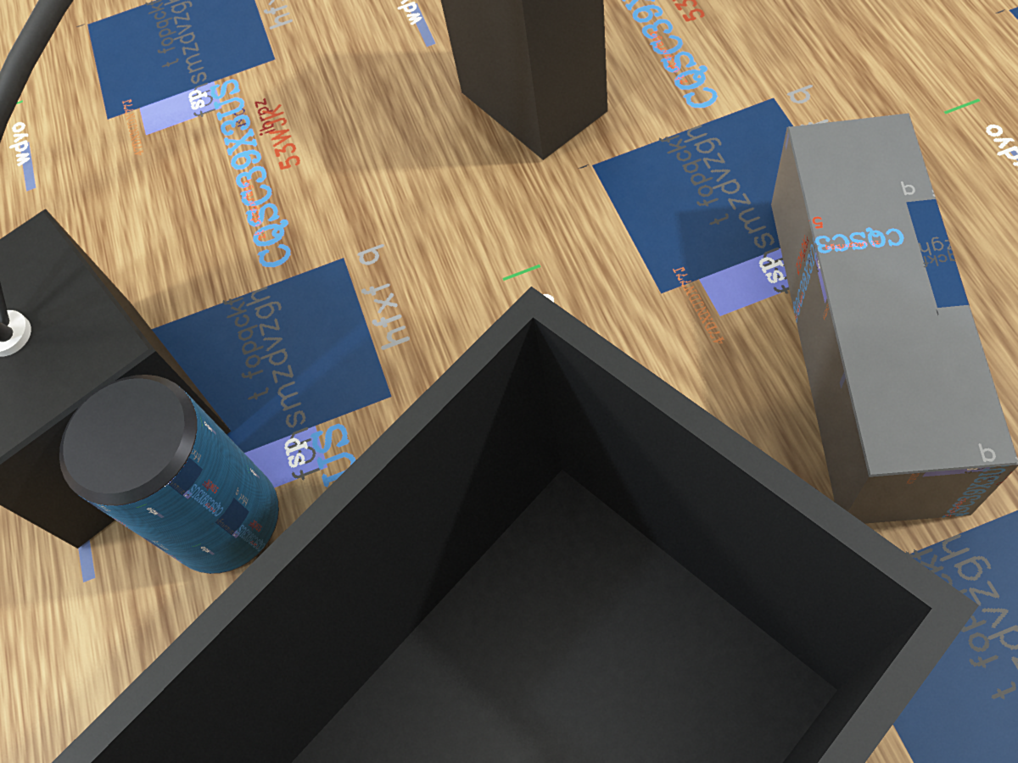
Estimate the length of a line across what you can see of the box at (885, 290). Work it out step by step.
Real size ≈ 22.2 cm
Edges: (849, 119), (934, 517)
Apparent size = √((934 − 849)² + (517 − 119)²) = 407 px
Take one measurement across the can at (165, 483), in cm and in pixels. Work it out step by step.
Real size ≈ 6.5 cm
Edges: (134, 531), (210, 418)
Apparent size = √((210 − 134)² + (531 − 418)²) = 136 px
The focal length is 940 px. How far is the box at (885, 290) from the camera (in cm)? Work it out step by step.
Distance from the camera = focal length × real size / apparent size = 940 × 22.2 / 407 = 51.3 cm
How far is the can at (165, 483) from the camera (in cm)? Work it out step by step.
Distance from the camera = focal length × real size / apparent size = 940 × 6.5 / 136 = 44.9 cm
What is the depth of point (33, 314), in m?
0.496
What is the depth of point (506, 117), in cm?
63.4
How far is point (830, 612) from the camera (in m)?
0.385
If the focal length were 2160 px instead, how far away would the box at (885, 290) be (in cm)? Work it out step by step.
Distance from the camera = focal length × real size / apparent size = 2160 × 22.2 / 407 = 117.8 cm
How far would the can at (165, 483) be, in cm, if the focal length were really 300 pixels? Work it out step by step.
Distance from the camera = focal length × real size / apparent size = 300 × 6.5 / 136 = 14.3 cm
